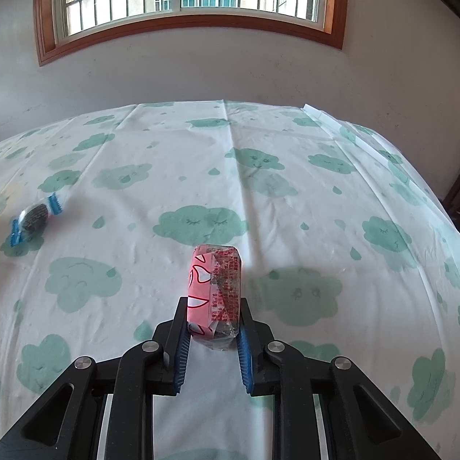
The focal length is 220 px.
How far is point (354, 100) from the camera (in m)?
0.801
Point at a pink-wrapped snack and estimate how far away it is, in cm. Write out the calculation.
Position in the image: (213, 308)
Edges: (188, 295), (239, 298)
Span in pixels = √((239 - 188)² + (298 - 295)²) = 51 px
Actual span ≈ 2.4 cm
Distance from the camera = focal length · actual span / span in pixels = 220 · 2.4 / 51 = 10.4 cm
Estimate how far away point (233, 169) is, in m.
0.224
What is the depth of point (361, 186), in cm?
22.0
